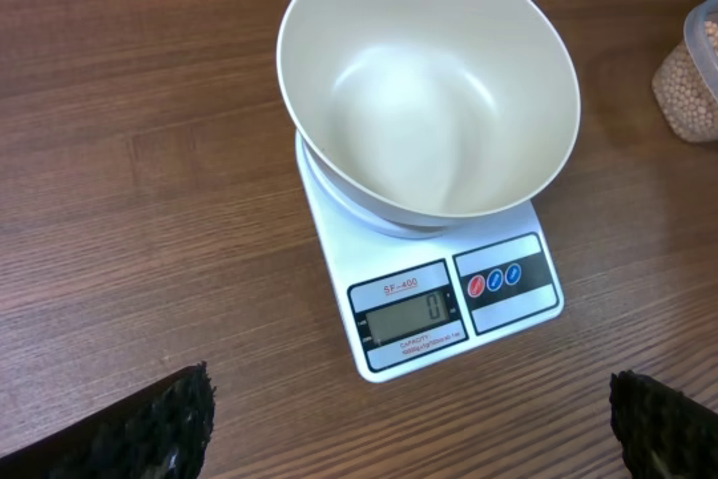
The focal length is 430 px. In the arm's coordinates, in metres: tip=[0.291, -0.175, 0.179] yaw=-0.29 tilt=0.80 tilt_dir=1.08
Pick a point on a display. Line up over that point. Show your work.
Display: at (414, 314)
Spot straight below the gripper: (358, 386)
Gap right in the picture ≈ 0.032 m
Gap up in the picture ≈ 0.044 m
Picture right, in the arm's axes = (cos(yaw), sin(yaw)) = (cos(-0.29), sin(-0.29)) = (0.958, -0.286)
Picture up, in the arm's axes = (-sin(yaw), cos(yaw)) = (0.286, 0.958)
Move = gap right × picture right + gap up × picture up = 0.032 × (0.958, -0.286) + 0.044 × (0.286, 0.958) = (0.043, 0.033) m
New position = tip + move = (0.291, -0.175) + (0.043, 0.033) = (0.334, -0.142) m
Length of the move = √(0.043² + 0.033²) = 0.054 m
Already lined up (within 0.02 m)? 0.054 ≥ 0.02, so no
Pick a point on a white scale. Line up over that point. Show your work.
White scale: at (440, 293)
Spot straight below the gripper: (358, 386)
Gap right in the picture ≈ 0.048 m
Gap up in the picture ≈ 0.058 m
Picture right, in the arm's axes = (cos(yaw), sin(yaw)) = (cos(-0.29), sin(-0.29)) = (0.958, -0.286)
Picture up, in the arm's axes = (-sin(yaw), cos(yaw)) = (0.286, 0.958)
Move = gap right × picture right + gap up × picture up = 0.048 × (0.958, -0.286) + 0.058 × (0.286, 0.958) = (0.063, 0.042) m
New position = tip + move = (0.291, -0.175) + (0.063, 0.042) = (0.354, -0.133) m
Length of the move = √(0.063² + 0.042²) = 0.076 m
Already lined up (within 0.02 m)? 0.076 ≥ 0.02, so no
